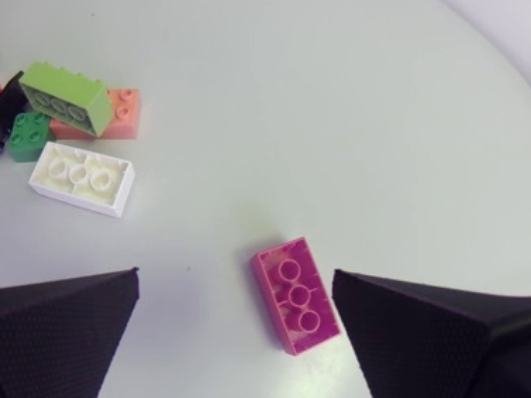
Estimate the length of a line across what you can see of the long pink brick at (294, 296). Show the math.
Real size ≈ 3.5 cm
Edge pixels: (267, 307), (323, 286)
Size in the image = sqrt((323 - 267)^2 + (307 - 286)^2) = 60 px
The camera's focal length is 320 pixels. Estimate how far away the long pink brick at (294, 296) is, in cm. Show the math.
Depth = focal length * real size / size in the image = 320 * 3.5 / 60 = 18.7 cm
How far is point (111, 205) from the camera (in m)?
0.177
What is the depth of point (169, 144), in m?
0.220
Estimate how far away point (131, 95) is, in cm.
20.3
